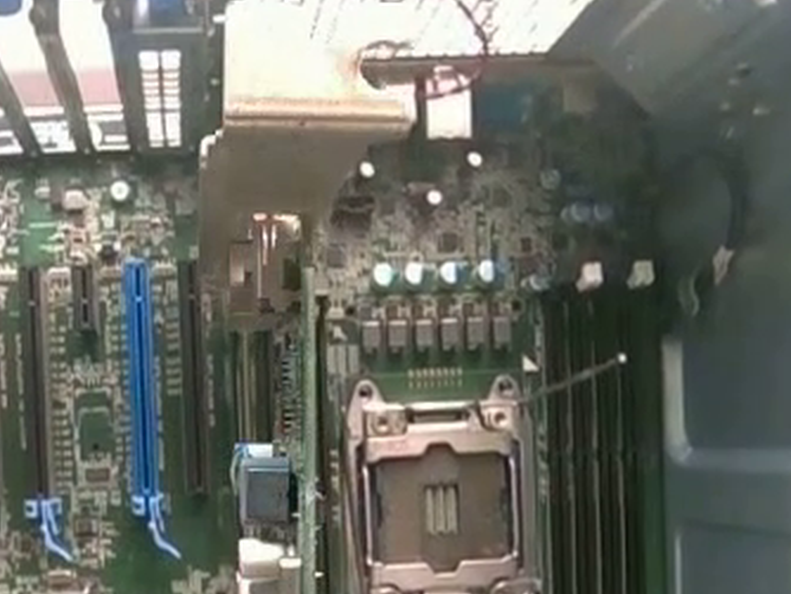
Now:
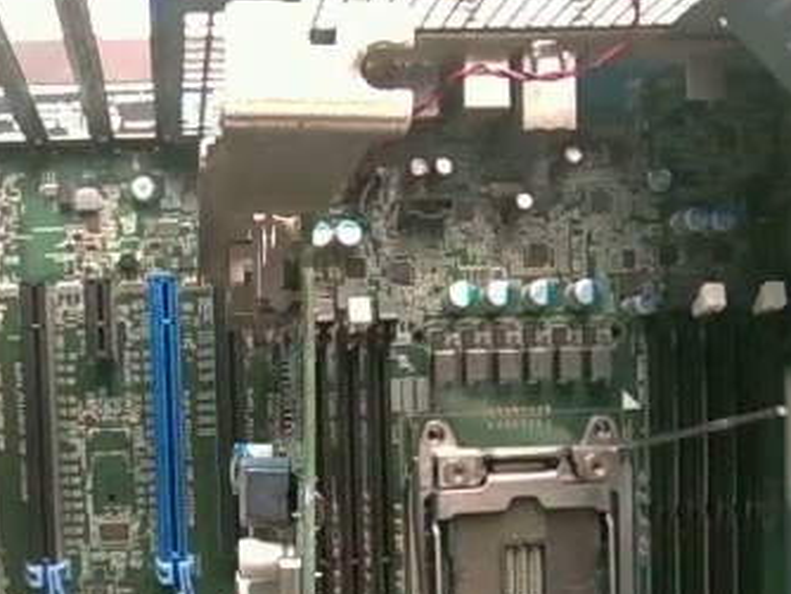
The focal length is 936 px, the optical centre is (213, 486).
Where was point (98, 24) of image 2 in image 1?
[74, 62]
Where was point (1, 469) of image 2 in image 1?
[3, 423]
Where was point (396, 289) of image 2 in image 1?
[330, 272]
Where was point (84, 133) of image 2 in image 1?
[71, 146]
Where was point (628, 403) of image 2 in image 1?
[528, 365]
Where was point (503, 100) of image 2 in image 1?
[410, 115]
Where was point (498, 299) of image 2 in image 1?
[414, 279]
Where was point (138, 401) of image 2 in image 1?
[117, 366]
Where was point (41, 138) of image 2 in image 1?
[36, 151]
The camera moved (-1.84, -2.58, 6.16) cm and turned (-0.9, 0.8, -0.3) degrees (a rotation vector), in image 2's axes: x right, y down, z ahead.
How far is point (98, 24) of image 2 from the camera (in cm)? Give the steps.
Match in image 1: (74, 62)
Lens distortion: small
Without the rotation = (74, 62) rotated by (0.9, -0.8, 0.3) degrees = (62, 42)
Shift in x = 62 − 98 = -36 px
Pixels from centre = 62 − 213 = -151 px
Depth = (focal length × move right − pixels from centre × move ahead) ÷ shift = (936 × (-1.84) − (-151) × 6.16) ÷ (-36) = (-1722.24 − (-930.16)) ÷ (-36) = -792.08 ÷ (-36) = 22.0 cm
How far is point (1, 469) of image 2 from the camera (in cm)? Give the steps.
Match in image 1: (3, 423)
Lens distortion: small
Without the rotation = (3, 423) rotated by (0.9, -0.8, 0.3) degrees = (-11, 407)
Shift in y = 407 − 469 = -62 px
Pixels from centre = 407 − 486 = -79 px
Depth = (focal length × move down − pixels from centre × move ahead) ÷ shift = (936 × (-2.58) − (-79) × 6.16) ÷ (-62) = (-2414.88 − (-486.64)) ÷ (-62) = -1928.24 ÷ (-62) = 31.1 cm
